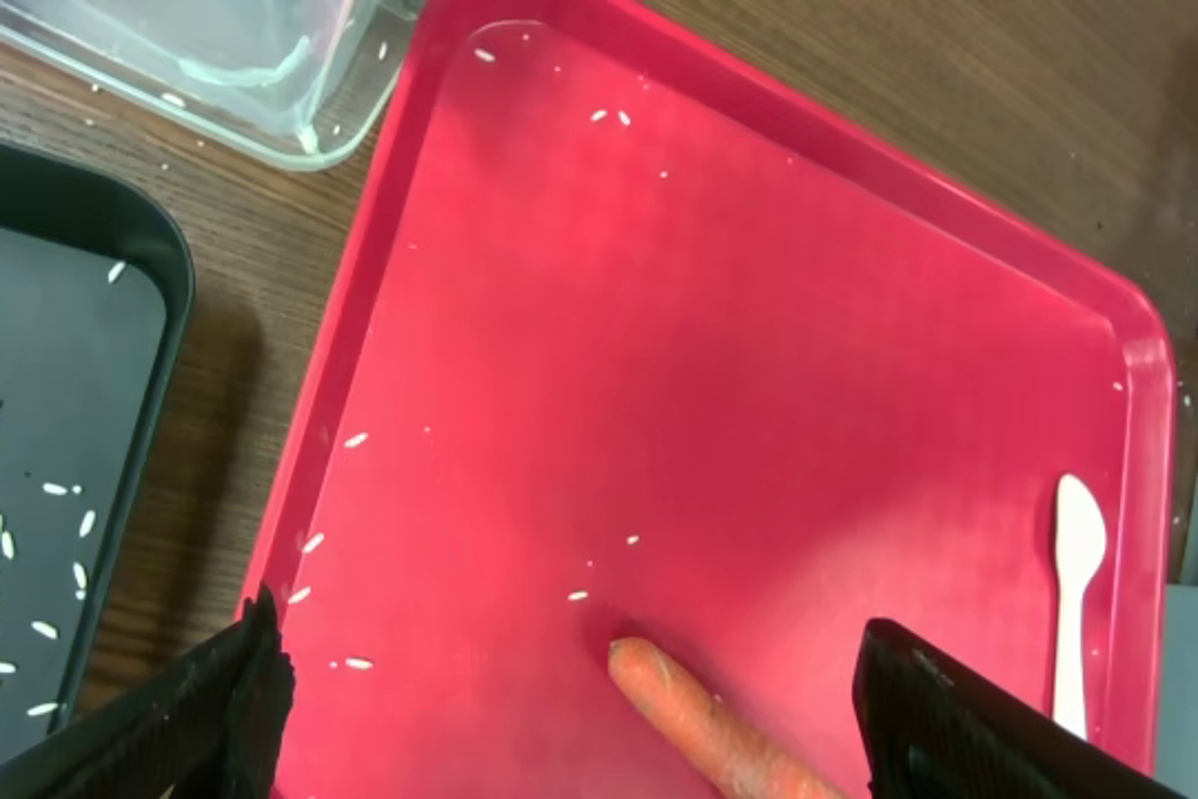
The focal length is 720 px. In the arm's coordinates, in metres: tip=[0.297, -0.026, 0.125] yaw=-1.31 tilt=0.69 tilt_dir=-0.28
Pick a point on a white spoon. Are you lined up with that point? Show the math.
White spoon: at (1077, 511)
Where the gripper would land if it went straight down: (394, 558)
Error right in the image ≈ 0.325 m
Error up in the image ≈ 0.015 m
Image right, in the arm's axes = (cos(yaw), sin(yaw)) = (cos(-1.31), sin(-1.31)) = (0.258, -0.966)
Image up, in the arm's axes = (-sin(yaw), cos(yaw)) = (0.966, 0.258)
Move = error right × image right + error up × image up = 0.325 × (0.258, -0.966) + 0.015 × (0.966, 0.258) = (0.098, -0.310) m
Target = tip + move = (0.297, -0.026) + (0.098, -0.310) = (0.395, -0.336) m
Length of the move = √(0.098² + (-0.310)²) = 0.325 m
Lined up (within 0.02 m)? 0.325 ≥ 0.02, so no
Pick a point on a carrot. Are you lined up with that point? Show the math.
Carrot: at (742, 762)
Where the gripper would land if it went straight down: (394, 558)
Error right in the image ≈ 0.114 m
Error up in the image ≈ -0.068 m
Image right, in the arm's axes = (cos(yaw), sin(yaw)) = (cos(-1.31), sin(-1.31)) = (0.258, -0.966)
Image up, in the arm's axes = (-sin(yaw), cos(yaw)) = (0.966, 0.258)
Move = error right × image right + error up × image up = 0.114 × (0.258, -0.966) + (-0.068) × (0.966, 0.258) = (-0.036, -0.128) m
Target = tip + move = (0.297, -0.026) + (-0.036, -0.128) = (0.261, -0.154) m
Length of the move = √((-0.036)² + (-0.128)²) = 0.133 m
Lined up (within 0.02 m)? 0.133 ≥ 0.02, so no
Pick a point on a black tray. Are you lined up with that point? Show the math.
Black tray: at (32, 223)
Where the gripper would land if it went straight down: (394, 558)
Error right in the image ≈ -0.098 m
Error up in the image ≈ 0.088 m
Image right, in the arm's axes = (cos(yaw), sin(yaw)) = (cos(-1.31), sin(-1.31)) = (0.258, -0.966)
Image up, in the arm's axes = (-sin(yaw), cos(yaw)) = (0.966, 0.258)
Move = error right × image right + error up × image up = -0.098 × (0.258, -0.966) + 0.088 × (0.966, 0.258) = (0.060, 0.117) m
Target = tip + move = (0.297, -0.026) + (0.060, 0.117) = (0.357, 0.091) m
Length of the move = √(0.060² + 0.117²) = 0.131 m
Lined up (within 0.02 m)? 0.131 ≥ 0.02, so no
